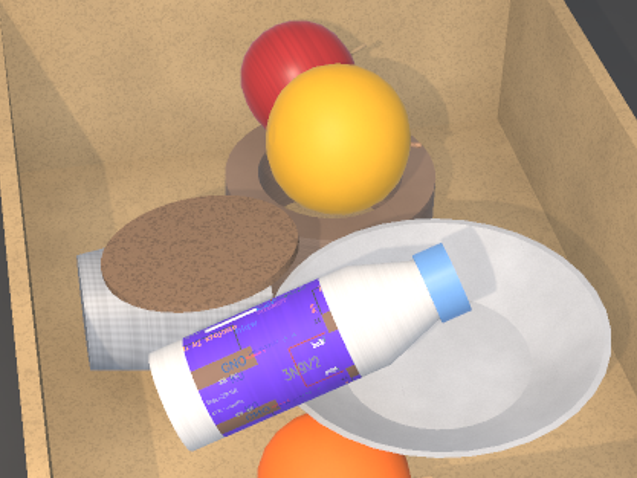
Do you think the coaster located at 199,254 or pixel 205,353 is closer to the camera? Answer in a sentence.
Answer:
Between the coaster located at 199,254 and pixel 205,353, the lens is nearest to pixel 205,353.
depth of the plate located at 477,356
(Unit: mm) Answer in a sentence.
Answer:
The camera is separated from the plate located at 477,356 by 717mm.
So how far away from us is the bottle located at 303,344 in this picture? (Unit: mm) Answer in a sentence.
Answer:
Along the camera's viewing axis, the bottle located at 303,344 is 640mm out.
Which one is more distant from the lens: pixel 130,125 or pixel 200,277? Answer in a sentence.
Answer:
Measured from the camera, the farther of pixel 130,125 and pixel 200,277 is pixel 130,125.
